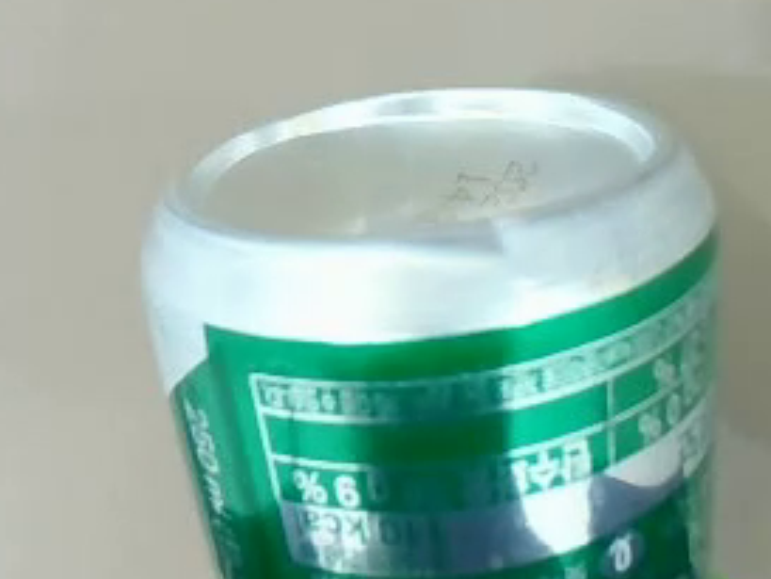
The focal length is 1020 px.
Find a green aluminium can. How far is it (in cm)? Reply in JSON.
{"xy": [430, 306], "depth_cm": 7.4}
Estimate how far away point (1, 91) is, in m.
0.200
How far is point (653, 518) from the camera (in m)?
0.087
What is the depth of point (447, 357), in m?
0.075
